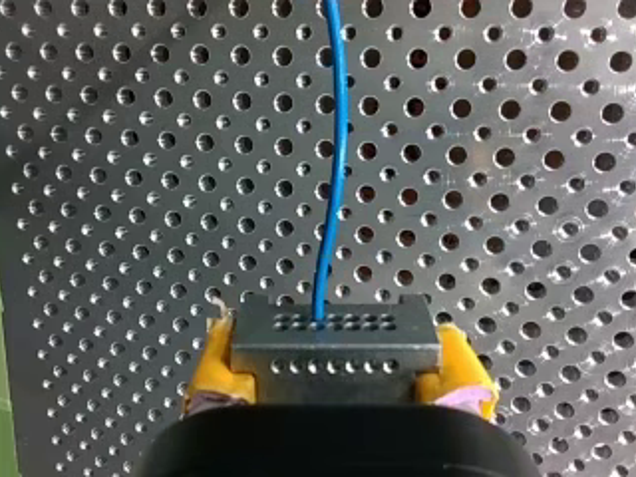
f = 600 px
> What's the distance from my viewpoint to the connector located at (330, 344)? Give it in inches. A rough figure will do.
5 in.
> What's the distance from my viewpoint to the spot at pixel (231, 342)? Give it in inches. A rough figure will do.
5 in.
> What's the distance from my viewpoint to the desk located at (599, 199)? Give it in inches. A rough figure will do.
10 in.
> What's the distance from my viewpoint to the spot at pixel (52, 118)? Give it in inches. A rough figure will do.
12 in.
> What's the distance from my viewpoint to the spot at pixel (376, 438)? Give it in inches. A rough figure will do.
3 in.
